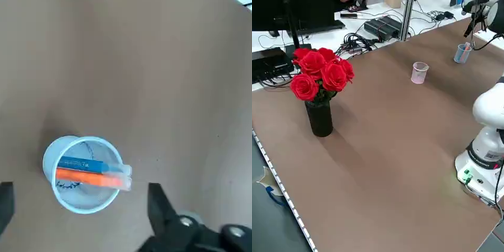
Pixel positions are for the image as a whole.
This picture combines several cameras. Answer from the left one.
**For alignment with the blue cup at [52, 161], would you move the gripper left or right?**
left

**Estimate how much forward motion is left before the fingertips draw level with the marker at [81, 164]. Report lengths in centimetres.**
approx. 13.3 cm

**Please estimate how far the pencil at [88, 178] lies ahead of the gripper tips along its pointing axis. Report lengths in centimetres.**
approx. 11.3 cm

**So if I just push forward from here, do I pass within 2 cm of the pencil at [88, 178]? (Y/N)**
N

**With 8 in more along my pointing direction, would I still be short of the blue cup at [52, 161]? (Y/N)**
N

